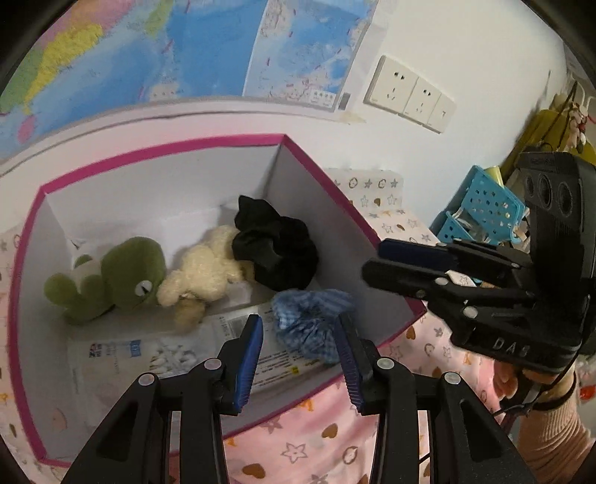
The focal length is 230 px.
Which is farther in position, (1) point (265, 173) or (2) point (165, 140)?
(1) point (265, 173)

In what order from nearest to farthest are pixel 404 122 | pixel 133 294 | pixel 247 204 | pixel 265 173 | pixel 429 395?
pixel 429 395 < pixel 133 294 < pixel 247 204 < pixel 265 173 < pixel 404 122

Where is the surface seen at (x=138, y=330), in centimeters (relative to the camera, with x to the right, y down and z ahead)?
(-14.2, 6.1, 16.0)

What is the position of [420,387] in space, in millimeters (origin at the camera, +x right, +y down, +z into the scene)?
(44, 46, 66)

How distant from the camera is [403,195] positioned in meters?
0.512

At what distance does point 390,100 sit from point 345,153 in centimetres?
12.0

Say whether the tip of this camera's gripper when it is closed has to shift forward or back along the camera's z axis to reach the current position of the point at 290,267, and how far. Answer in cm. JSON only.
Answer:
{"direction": "forward", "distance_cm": 7.9}

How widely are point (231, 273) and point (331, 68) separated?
0.888ft

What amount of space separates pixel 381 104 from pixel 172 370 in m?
0.418

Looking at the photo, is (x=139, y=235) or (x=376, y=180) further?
(x=376, y=180)

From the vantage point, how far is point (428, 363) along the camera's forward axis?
0.232 metres

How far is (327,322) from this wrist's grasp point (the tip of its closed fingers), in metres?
0.079

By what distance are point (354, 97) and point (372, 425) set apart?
0.400 m

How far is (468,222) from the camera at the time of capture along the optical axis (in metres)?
0.648

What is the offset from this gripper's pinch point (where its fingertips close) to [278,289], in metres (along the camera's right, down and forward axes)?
(-0.019, -0.009, 0.075)

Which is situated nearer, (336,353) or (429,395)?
(429,395)

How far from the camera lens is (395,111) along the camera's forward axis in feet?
0.961

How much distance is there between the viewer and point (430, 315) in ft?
0.920

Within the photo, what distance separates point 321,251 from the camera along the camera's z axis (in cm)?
24.1

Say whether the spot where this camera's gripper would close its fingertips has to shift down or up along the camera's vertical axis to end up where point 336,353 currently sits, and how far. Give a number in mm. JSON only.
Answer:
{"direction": "down", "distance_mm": 48}

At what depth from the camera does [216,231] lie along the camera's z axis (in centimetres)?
21.8

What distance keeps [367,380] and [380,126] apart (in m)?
0.376

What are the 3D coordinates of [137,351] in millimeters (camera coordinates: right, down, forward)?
(-137, 76, 148)

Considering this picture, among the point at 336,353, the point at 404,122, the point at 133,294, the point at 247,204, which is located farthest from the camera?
the point at 404,122

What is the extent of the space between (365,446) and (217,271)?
220 mm

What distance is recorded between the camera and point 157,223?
0.238 meters

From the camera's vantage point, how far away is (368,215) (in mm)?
390
